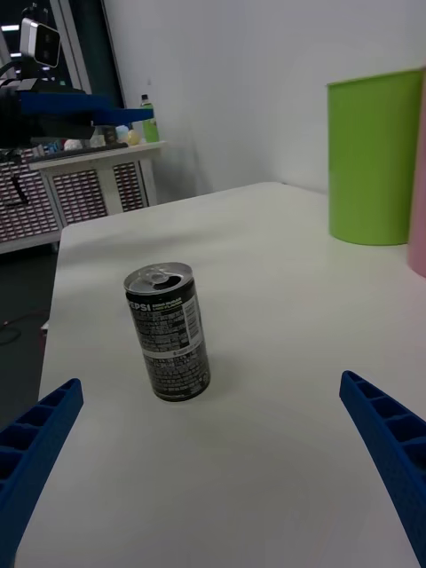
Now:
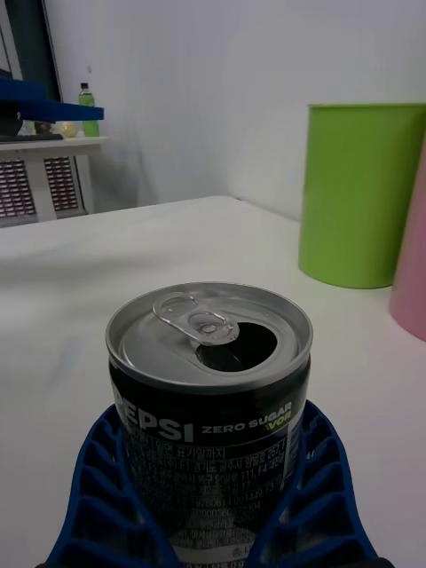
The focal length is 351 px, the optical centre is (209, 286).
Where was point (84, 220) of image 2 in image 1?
[146, 211]
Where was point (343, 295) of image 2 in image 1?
[366, 253]
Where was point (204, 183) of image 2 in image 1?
[253, 172]
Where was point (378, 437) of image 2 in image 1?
[368, 346]
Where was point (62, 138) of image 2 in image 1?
[127, 145]
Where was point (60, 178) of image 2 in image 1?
[127, 181]
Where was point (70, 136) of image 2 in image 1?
[134, 143]
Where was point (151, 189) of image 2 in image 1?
[207, 185]
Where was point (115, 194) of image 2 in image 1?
[176, 194]
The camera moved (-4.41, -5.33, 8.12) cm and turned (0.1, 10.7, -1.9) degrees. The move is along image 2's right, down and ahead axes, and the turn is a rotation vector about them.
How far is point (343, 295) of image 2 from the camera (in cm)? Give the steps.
Match in image 1: (366, 253)
Lens distortion: small
With the camera's turn undone = (366, 253) rotated by (-0.1, -10.7, 1.9) degrees = (294, 259)
Disparity in x = 294 − 343 = -49 px
Pixels from centre = 294 − 209 = 85 px
Depth = (focal length × move right − pixels from centre × move ahead) ÷ disparity = (351 × (-4.41) − 85 × 8.12) ÷ (-49) = (-1547.91 − 690.2) ÷ (-49) = -2238.11 ÷ (-49) = 45.7 cm
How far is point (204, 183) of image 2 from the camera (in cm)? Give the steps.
Match in image 1: (253, 172)
Lens distortion: small
With the camera's turn undone = (253, 172) rotated by (-0.1, -10.7, 1.9) degrees = (191, 174)
Disparity in x = 191 − 204 = -13 px
Pixels from centre = 191 − 209 = -18 px
Depth = (focal length × move right − pixels from centre × move ahead) ÷ disparity = (351 × (-4.41) − (-18) × 8.12) ÷ (-13) = (-1547.91 − (-146.16)) ÷ (-13) = -1401.75 ÷ (-13) = 107.8 cm
